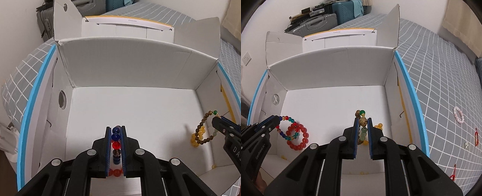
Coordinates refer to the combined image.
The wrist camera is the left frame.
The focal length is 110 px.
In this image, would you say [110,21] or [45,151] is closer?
[45,151]

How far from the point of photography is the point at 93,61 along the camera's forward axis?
189mm

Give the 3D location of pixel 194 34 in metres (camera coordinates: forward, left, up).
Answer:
(0.253, -0.226, 0.194)

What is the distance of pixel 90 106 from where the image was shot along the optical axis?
22.4cm

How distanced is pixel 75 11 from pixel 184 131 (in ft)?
1.308

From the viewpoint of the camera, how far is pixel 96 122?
0.208 metres

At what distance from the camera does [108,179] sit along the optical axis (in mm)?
156

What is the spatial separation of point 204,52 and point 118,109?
27.1 cm

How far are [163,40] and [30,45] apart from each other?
0.822m

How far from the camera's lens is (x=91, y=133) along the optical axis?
0.196m

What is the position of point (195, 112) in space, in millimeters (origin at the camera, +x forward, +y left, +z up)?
(241, -188, -33)

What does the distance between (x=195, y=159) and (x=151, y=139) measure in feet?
0.380

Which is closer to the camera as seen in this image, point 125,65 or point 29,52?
point 125,65

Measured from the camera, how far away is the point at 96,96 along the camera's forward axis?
23.7cm

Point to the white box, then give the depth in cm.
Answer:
[134,102], 23.8 cm

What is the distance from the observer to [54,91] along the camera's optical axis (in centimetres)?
14.9

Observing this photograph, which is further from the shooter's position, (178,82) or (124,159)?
(178,82)

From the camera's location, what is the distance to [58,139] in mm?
155
